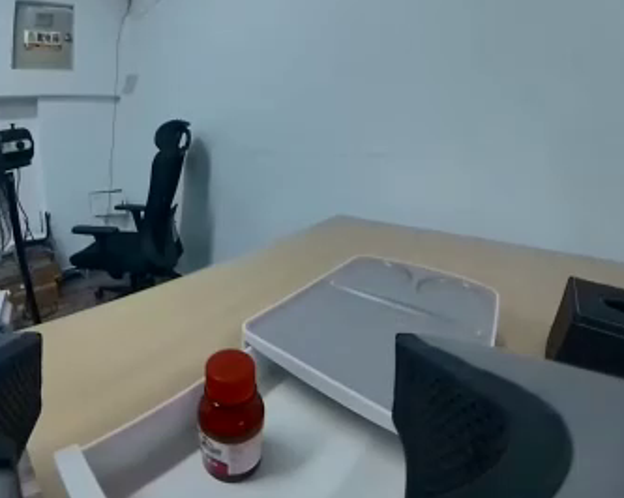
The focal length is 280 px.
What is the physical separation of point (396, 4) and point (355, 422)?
1.084 metres

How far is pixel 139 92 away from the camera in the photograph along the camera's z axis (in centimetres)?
155.0

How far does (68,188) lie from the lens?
1.504m

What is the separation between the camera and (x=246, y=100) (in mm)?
1164

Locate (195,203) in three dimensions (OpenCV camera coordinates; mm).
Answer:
(-671, -262, 1545)

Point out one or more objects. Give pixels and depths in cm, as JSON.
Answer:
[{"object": "small bottle", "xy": [229, 418], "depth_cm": 15.8}]

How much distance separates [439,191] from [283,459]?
2.905 feet

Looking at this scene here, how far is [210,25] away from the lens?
1.114 m

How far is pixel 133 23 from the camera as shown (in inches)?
54.95

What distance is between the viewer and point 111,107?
5.232ft

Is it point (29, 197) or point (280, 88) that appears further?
point (29, 197)

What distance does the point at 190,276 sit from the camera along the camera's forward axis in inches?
19.96

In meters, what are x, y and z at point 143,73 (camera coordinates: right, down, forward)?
(-1.107, -1.219, 1.474)

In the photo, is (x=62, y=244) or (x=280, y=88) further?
(x=62, y=244)

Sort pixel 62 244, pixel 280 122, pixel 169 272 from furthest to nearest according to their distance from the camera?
pixel 62 244 → pixel 169 272 → pixel 280 122

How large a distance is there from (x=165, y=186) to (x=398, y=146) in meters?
1.013

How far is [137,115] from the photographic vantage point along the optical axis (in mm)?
1628

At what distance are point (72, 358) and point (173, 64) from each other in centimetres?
172.2
